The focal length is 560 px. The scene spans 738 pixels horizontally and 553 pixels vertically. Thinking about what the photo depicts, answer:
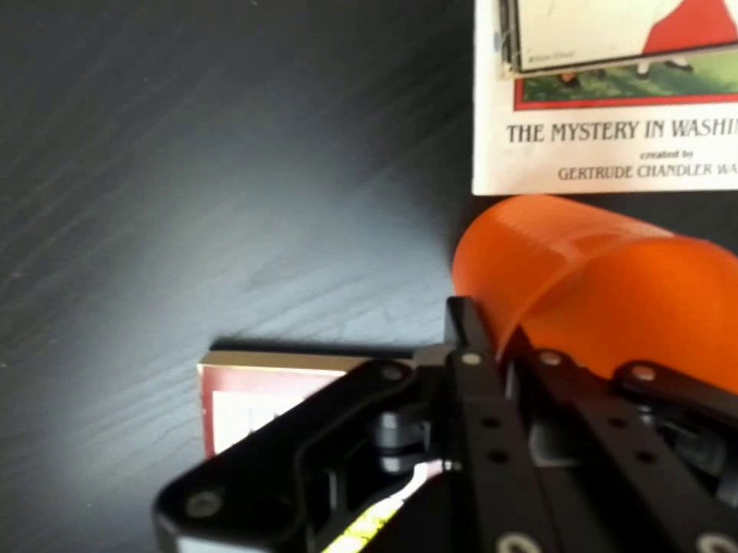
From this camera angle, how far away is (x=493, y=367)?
12.4 cm

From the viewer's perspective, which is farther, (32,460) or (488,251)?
(32,460)

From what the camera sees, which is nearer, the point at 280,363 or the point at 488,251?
the point at 488,251

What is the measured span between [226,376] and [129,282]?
5.8cm

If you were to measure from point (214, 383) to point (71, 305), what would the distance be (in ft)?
0.240

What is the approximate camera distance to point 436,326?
0.240 meters

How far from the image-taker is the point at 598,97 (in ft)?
0.671

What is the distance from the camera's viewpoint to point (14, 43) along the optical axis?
0.693 ft

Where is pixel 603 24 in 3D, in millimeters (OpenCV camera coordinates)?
(80, -86, 192)

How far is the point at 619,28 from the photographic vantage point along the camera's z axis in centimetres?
19.4

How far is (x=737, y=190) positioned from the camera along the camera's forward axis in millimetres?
214

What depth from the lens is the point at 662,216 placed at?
0.719 feet

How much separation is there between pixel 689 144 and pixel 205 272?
0.195 meters

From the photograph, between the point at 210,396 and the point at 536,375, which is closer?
the point at 536,375

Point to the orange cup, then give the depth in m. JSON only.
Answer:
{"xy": [626, 292], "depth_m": 0.210}

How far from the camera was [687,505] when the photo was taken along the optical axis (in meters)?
0.075

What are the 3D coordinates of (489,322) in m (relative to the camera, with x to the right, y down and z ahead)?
(0.033, 0.013, 0.154)

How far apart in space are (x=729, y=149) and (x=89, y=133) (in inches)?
9.53
